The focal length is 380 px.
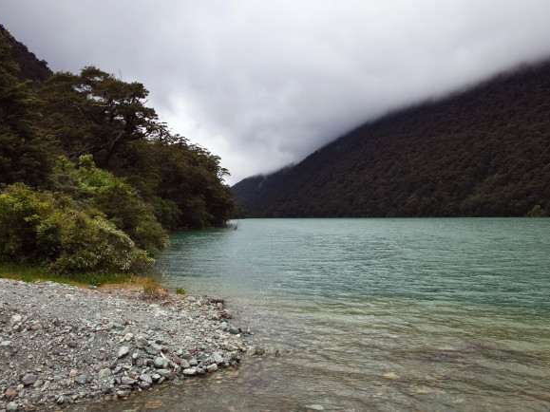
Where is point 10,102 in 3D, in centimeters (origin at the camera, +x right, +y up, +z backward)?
(-1814, 715, -2568)

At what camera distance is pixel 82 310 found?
10458 millimetres

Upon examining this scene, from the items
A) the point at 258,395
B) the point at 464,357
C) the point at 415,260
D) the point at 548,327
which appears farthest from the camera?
the point at 415,260

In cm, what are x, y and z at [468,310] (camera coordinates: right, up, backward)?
(768, -416, -1494)

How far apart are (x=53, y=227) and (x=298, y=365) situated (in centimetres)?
1282

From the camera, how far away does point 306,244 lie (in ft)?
164

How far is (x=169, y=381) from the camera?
8.17 m

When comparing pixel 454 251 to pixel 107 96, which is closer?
pixel 454 251

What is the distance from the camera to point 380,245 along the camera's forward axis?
46366 mm

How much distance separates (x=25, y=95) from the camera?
26.1 metres

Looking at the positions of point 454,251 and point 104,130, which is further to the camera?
point 104,130

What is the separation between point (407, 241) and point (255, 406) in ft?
153

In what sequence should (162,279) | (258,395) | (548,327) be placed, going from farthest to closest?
(162,279)
(548,327)
(258,395)

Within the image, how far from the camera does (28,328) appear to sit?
28.7 feet

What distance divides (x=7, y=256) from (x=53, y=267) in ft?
7.00

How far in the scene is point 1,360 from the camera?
7663mm

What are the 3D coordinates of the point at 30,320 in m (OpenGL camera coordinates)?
(-5.91, -2.77, -9.05)

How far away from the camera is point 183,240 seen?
167 feet

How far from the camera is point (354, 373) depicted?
29.3 ft

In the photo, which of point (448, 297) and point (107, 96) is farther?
point (107, 96)

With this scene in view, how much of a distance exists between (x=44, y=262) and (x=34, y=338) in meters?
9.34

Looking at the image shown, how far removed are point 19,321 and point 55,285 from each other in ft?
16.5

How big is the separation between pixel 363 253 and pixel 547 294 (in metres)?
19.6
